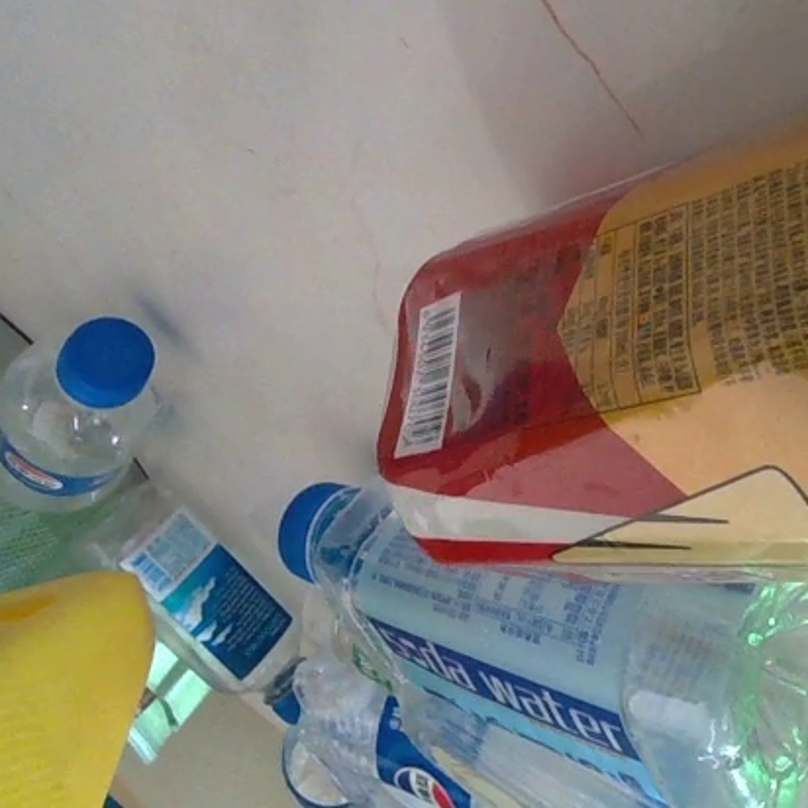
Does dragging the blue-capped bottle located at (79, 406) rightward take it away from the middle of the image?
no

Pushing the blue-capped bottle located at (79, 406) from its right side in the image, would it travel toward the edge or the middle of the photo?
the edge

